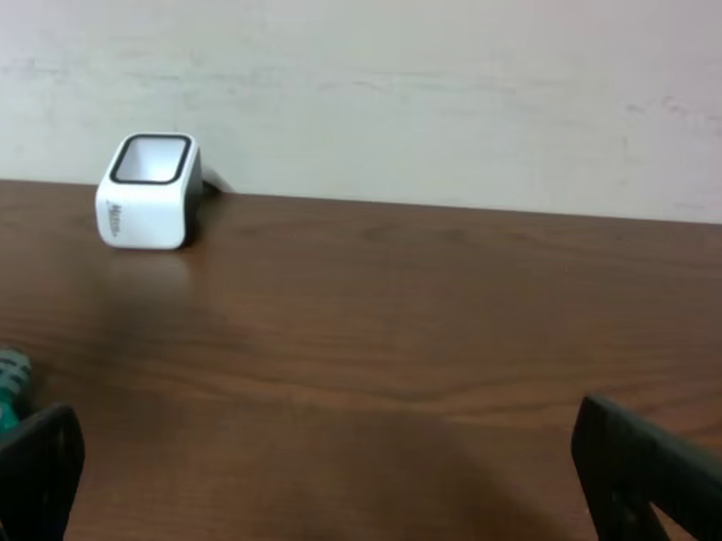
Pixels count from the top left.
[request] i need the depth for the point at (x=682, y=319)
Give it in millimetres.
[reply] 441
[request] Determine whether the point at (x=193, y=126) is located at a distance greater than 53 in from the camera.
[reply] no
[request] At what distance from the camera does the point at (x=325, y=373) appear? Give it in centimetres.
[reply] 34.7
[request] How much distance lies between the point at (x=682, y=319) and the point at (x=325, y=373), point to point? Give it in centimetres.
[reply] 31.6
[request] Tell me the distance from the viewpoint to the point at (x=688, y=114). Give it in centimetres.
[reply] 53.5
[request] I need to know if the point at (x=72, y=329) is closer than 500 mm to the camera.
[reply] yes
